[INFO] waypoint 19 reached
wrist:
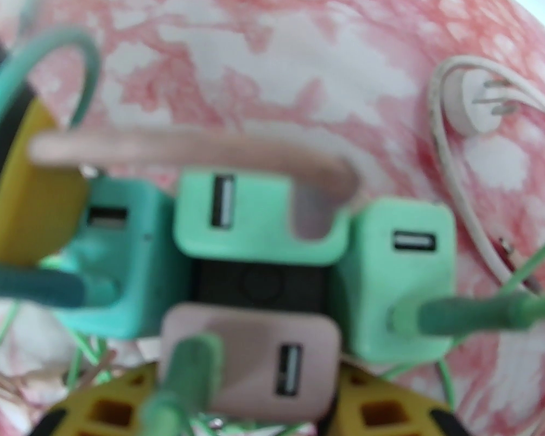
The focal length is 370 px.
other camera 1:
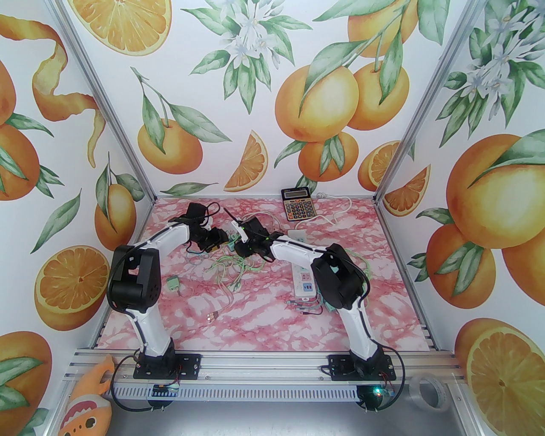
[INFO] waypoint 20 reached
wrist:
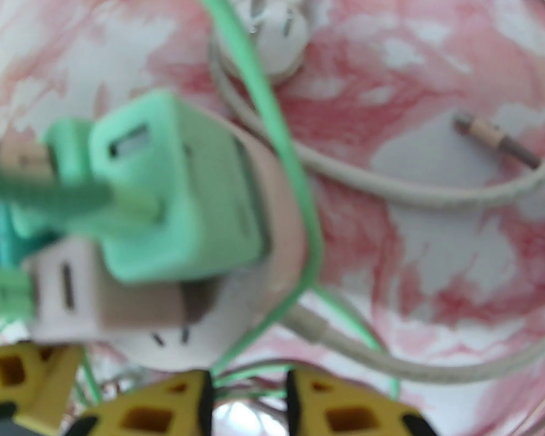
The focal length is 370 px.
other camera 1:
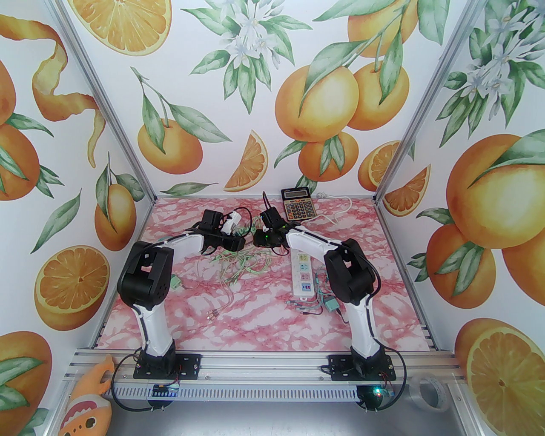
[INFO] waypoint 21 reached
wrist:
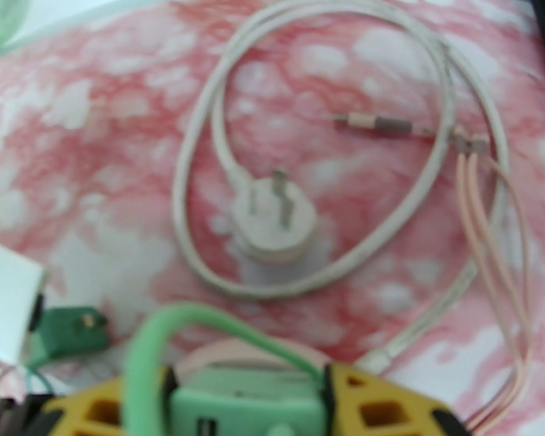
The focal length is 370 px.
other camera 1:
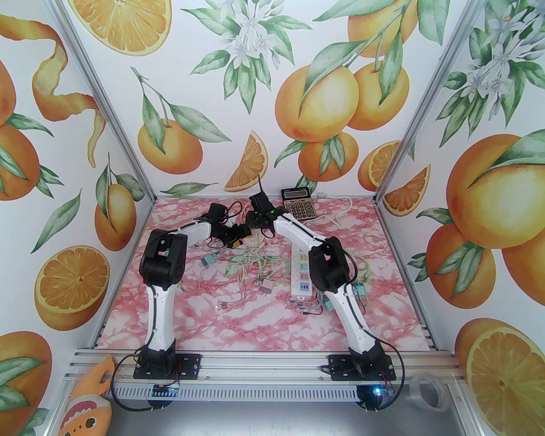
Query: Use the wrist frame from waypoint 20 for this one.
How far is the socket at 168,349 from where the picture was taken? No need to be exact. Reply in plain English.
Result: The socket at 168,349 is at a depth of 11 centimetres.
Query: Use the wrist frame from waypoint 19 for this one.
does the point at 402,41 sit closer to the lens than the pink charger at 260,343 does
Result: No.
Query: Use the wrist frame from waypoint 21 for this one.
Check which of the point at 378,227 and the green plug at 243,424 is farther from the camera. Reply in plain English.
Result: Measured from the camera, the farther of the point at 378,227 and the green plug at 243,424 is the point at 378,227.
